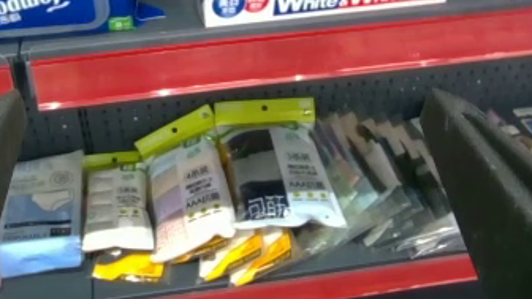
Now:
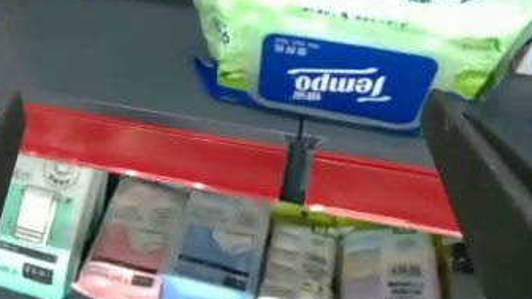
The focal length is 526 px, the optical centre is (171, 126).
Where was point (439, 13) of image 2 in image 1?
out of view
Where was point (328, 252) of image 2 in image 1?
[138, 182]
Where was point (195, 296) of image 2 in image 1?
[29, 255]
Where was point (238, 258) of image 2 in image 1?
[59, 211]
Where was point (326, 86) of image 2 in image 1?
[19, 5]
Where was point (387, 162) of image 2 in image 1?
[86, 53]
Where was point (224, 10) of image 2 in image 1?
out of view
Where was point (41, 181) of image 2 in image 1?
out of view
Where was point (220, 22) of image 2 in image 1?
out of view
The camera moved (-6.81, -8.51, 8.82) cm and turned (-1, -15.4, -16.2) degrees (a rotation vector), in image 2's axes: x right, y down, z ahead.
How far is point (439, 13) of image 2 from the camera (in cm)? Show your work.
Match in image 1: out of view, so can't triangulate
Depth by eye ≈ 27.1 cm
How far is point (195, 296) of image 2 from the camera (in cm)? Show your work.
Match in image 1: (29, 255)
Lens distortion: small
Corrected for the turn = (29, 255) rotated by (1, 15.4, 16.2) degrees = (145, 217)
Parallax in y = 217 − 296 = -79 px
Pixels from centre = 217 − 126 = 91 px
Depth = (focal length × move down − pixels from centre × move ahead) / parallax = (526 × (-8.51) − 91 × 8.82) / (-79) = (-4476.26 − 802.62) / (-79) = -5278.88 / (-79) = 66.8 cm
